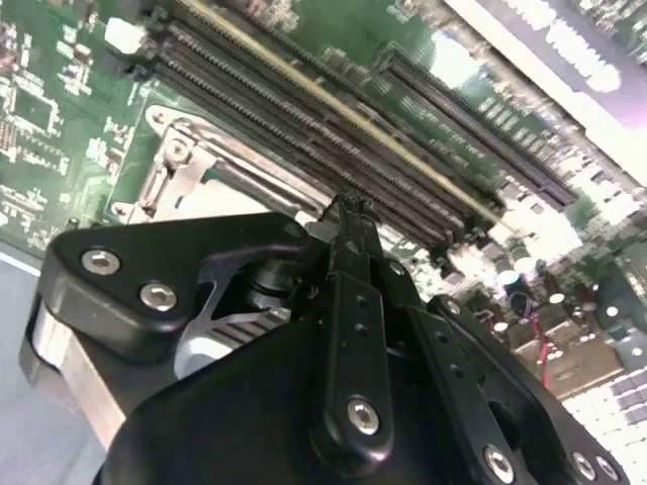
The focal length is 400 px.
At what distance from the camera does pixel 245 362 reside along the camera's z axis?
71 millimetres

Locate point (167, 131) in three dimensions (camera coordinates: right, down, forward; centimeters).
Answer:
(-6.0, -4.2, 15.5)

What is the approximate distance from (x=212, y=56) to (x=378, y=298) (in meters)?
0.101

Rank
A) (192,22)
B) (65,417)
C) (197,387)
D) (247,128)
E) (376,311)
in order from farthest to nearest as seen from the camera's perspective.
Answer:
(65,417)
(247,128)
(192,22)
(376,311)
(197,387)

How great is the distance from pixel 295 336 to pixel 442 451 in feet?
0.110

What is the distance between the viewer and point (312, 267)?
114mm

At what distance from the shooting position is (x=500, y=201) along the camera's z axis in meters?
0.157

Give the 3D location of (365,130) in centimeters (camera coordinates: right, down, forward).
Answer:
(1.6, -4.1, 14.9)

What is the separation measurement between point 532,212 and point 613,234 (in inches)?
1.46

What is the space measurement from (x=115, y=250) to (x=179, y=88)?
0.093 metres

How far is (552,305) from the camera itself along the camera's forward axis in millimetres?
187

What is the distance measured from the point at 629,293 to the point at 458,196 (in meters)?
0.084

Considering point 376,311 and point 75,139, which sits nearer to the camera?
point 376,311

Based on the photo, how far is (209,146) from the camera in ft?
0.516

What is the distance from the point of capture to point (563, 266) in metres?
0.179

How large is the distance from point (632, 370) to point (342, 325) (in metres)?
0.151

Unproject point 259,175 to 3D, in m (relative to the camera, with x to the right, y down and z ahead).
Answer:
(-0.025, -0.027, 0.163)

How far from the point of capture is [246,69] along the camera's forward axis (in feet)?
0.454

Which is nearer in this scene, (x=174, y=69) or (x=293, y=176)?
(x=174, y=69)

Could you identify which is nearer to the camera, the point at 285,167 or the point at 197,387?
the point at 197,387

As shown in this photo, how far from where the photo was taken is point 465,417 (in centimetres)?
7.0

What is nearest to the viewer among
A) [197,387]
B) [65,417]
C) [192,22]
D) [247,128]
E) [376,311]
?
[197,387]

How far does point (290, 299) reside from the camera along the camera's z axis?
0.111m
